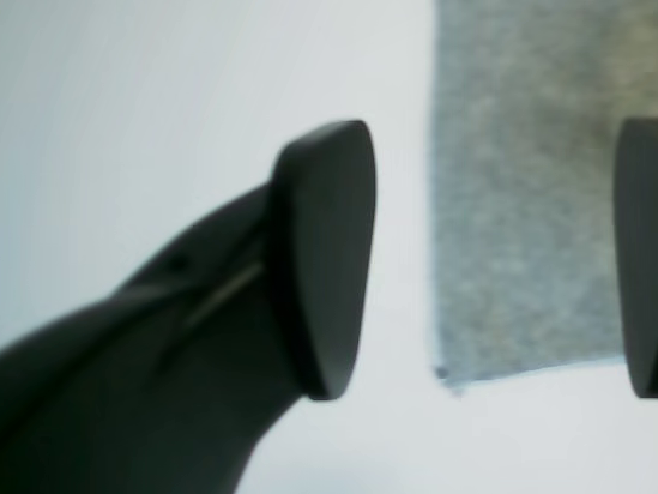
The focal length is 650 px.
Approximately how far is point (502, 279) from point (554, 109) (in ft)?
0.232

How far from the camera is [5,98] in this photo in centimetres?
42.1

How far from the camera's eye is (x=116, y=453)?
0.244ft

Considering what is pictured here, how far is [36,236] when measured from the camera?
1.186 ft

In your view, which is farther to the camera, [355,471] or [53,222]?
[53,222]

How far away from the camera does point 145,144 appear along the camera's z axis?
1.144 ft

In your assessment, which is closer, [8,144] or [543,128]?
[543,128]

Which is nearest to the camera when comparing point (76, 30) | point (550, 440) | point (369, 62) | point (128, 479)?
point (128, 479)

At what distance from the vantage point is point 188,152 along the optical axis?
331 mm

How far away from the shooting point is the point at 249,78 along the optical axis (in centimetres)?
33.0

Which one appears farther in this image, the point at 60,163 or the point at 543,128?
the point at 60,163

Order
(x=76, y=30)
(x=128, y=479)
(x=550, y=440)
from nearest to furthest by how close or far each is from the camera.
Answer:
(x=128, y=479)
(x=550, y=440)
(x=76, y=30)

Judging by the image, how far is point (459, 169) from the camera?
0.823ft

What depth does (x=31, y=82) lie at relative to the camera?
1.362 feet

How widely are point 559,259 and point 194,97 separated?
0.676ft

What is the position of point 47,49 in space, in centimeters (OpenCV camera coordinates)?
(-15.3, -11.3, 41.9)

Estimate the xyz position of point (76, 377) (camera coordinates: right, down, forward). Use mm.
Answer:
(-22, 12, 70)

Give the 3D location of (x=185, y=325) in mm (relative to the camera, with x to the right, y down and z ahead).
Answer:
(-15, 9, 81)

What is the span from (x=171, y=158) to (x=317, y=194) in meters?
0.250

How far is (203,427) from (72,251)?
27.8cm

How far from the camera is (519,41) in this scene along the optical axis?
25.8 cm

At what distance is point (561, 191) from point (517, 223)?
20 millimetres
